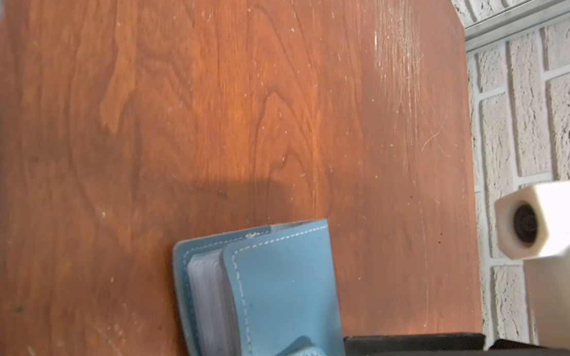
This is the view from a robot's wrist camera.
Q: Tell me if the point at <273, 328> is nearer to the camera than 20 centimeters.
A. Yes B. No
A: A.
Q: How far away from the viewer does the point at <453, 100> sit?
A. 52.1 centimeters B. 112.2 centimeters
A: A.
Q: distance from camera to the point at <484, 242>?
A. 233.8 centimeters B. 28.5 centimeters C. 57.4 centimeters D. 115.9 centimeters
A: C.
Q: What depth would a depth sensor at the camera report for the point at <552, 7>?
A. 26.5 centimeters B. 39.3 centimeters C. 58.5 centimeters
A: C.
